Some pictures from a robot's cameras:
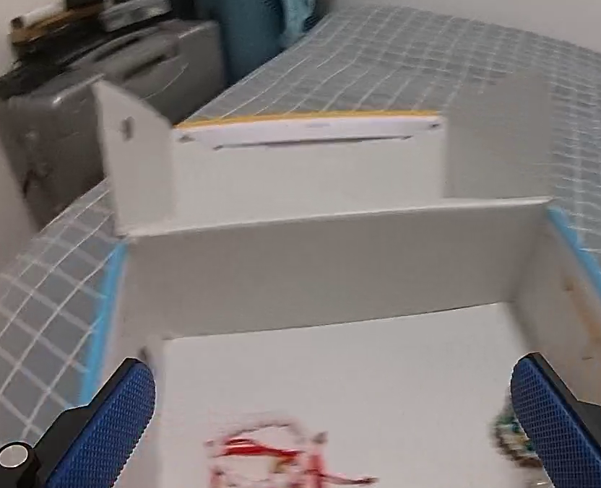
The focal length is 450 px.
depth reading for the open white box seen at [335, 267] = 0.340 m
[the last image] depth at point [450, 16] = 1.043 m
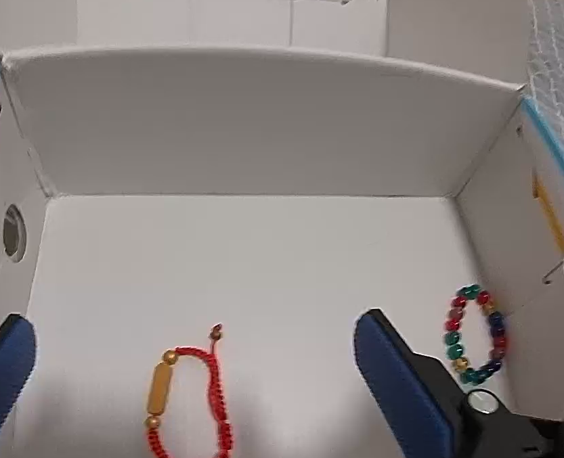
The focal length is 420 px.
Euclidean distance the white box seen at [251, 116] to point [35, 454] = 0.228 m
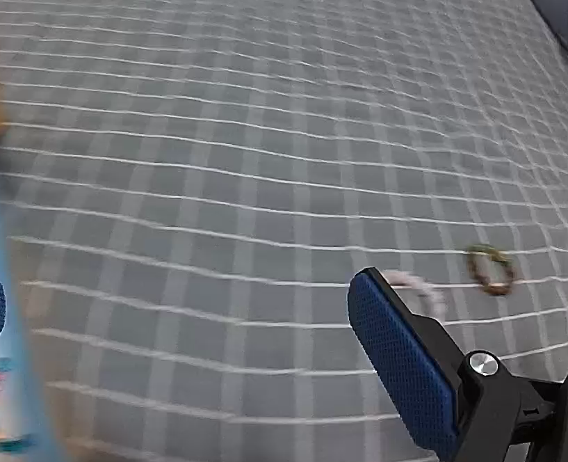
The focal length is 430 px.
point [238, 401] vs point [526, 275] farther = point [526, 275]
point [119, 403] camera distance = 0.251 m
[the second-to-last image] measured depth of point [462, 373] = 0.249 m
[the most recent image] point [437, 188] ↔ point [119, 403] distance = 0.370 m
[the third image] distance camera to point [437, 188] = 0.448 m
